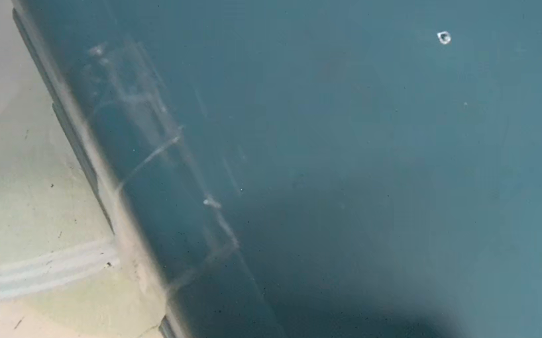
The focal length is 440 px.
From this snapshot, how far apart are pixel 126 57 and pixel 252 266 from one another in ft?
0.15

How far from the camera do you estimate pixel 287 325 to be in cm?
9.1

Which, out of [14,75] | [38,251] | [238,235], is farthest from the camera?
[14,75]

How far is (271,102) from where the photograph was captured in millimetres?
105

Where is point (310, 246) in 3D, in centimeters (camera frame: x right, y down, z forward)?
(0.9, 1.5, 9.7)

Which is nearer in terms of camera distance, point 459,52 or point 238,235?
point 238,235

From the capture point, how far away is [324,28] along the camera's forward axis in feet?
0.38

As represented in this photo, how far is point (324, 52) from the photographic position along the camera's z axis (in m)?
0.11

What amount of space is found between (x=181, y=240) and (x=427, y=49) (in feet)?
0.28

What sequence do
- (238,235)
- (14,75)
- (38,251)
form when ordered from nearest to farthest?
(238,235) < (38,251) < (14,75)

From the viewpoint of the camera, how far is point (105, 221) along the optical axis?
0.30 metres

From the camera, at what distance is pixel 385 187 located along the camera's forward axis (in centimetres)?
10.6

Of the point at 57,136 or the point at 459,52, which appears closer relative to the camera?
the point at 459,52

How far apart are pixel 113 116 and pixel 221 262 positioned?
0.111 ft

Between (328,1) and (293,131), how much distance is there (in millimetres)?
38

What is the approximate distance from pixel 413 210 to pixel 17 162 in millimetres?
274

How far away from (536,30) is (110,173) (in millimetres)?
136

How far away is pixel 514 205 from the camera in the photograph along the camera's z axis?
4.48 inches

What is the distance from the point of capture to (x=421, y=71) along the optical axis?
11.9 centimetres

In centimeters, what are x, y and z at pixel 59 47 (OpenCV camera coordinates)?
(-4.2, -2.3, 9.6)

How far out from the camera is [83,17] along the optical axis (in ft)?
0.32

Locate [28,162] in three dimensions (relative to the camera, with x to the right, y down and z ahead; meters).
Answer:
(-0.147, -0.006, 0.306)
